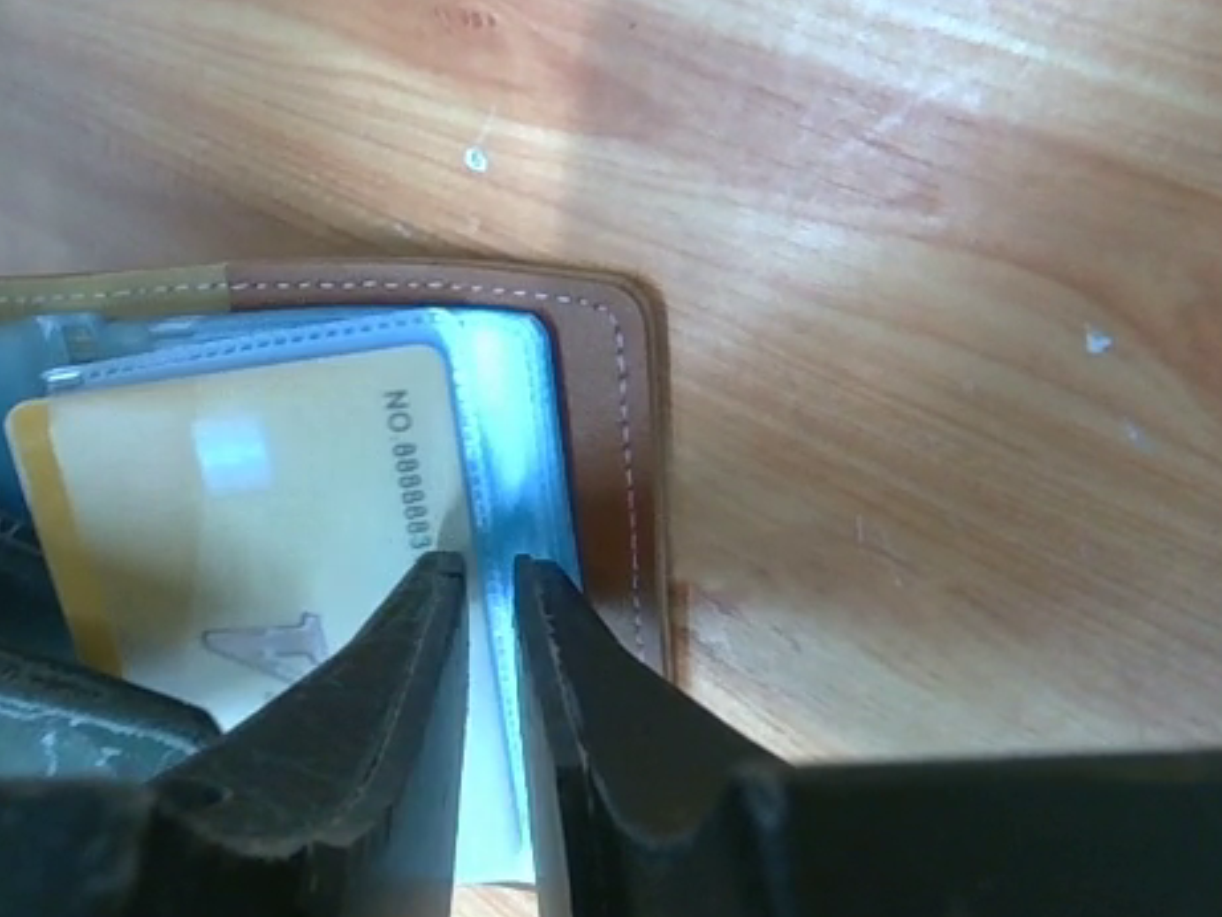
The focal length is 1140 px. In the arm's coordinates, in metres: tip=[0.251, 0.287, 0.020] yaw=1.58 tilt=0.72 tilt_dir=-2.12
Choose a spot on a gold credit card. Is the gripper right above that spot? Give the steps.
Gold credit card: pixel (250, 488)
Spot straight below the gripper: (515, 538)
Gap right in the picture ~ -0.020 m
Gap up in the picture ~ 0.015 m
Picture right, in the arm's axes = (cos(yaw), sin(yaw)) = (cos(1.58), sin(1.58)) = (-0.009, 1.000)
Picture up, in the arm's axes = (-sin(yaw), cos(yaw)) = (-1.000, -0.009)
Move = gap right * picture right + gap up * picture up = -0.020 * (-0.009, 1.000) + 0.015 * (-1.000, -0.009) = (-0.015, -0.020) m
New position = tip + move = (0.251, 0.287) + (-0.015, -0.020) = (0.236, 0.267) m
Length of the move = sqrt((-0.015)**2 + (-0.020)**2) = 0.025 m
Lined up (within 0.02 m)? 0.025 >= 0.02, so no
